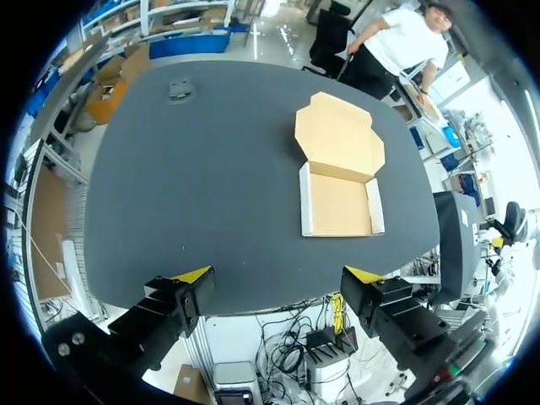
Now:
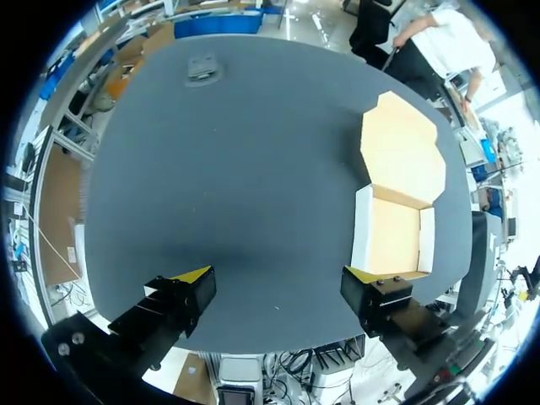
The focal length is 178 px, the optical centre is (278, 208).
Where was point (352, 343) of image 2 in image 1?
[342, 336]
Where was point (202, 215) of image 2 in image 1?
[183, 194]
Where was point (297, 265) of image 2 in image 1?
[255, 226]
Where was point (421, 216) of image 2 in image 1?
[367, 188]
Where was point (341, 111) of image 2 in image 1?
[286, 114]
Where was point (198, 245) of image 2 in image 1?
[180, 216]
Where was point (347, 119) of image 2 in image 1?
[288, 118]
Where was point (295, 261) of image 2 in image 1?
[254, 223]
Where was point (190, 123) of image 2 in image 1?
[172, 131]
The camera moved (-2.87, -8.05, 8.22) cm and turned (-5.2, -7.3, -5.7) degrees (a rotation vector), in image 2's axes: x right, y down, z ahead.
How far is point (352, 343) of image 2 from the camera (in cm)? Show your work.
In image 1: (342, 336)
Lens distortion: too large to triangulate
Depth ≈ 90.6 cm
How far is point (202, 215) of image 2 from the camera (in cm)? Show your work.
In image 1: (183, 194)
Lens distortion: too large to triangulate
Depth ≈ 23.2 cm
